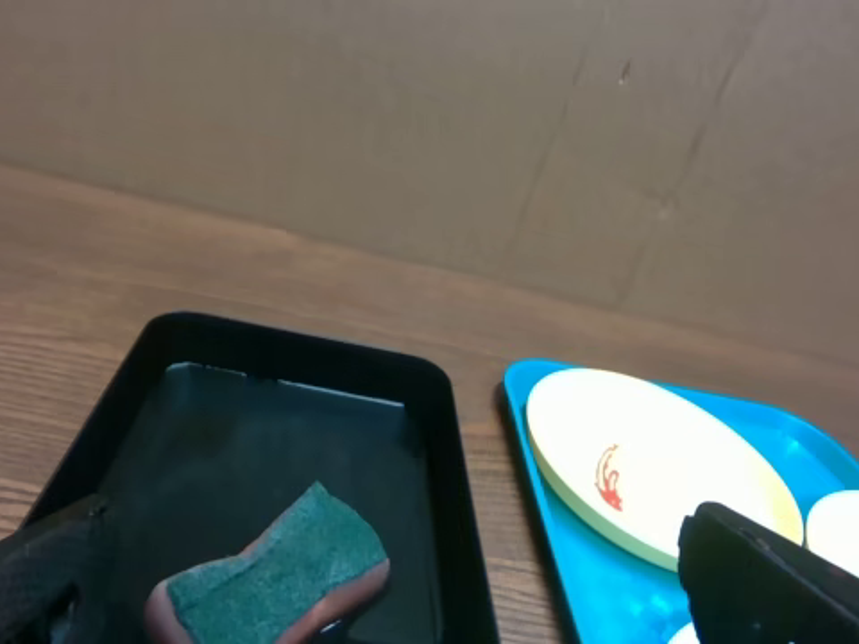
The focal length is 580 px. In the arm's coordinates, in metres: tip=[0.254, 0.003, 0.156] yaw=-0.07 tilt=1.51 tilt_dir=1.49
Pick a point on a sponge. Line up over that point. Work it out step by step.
Sponge: at (267, 576)
Where the gripper would land: below the picture
Error right in the picture ≈ -0.018 m
Error up in the picture ≈ 0.088 m
Picture right, in the arm's axes = (cos(yaw), sin(yaw)) = (cos(-0.07), sin(-0.07)) = (0.998, -0.070)
Picture up, in the arm's axes = (-sin(yaw), cos(yaw)) = (0.070, 0.998)
Move = error right * picture right + error up * picture up = -0.018 * (0.998, -0.070) + 0.088 * (0.070, 0.998) = (-0.012, 0.089) m
Goal = tip + move = (0.254, 0.003) + (-0.012, 0.089) = (0.242, 0.092) m
Distance to move = sqrt((-0.012)^2 + 0.089^2) = 0.090 m
Lined up before moving (within 0.02 m)? 0.090 >= 0.02, so no
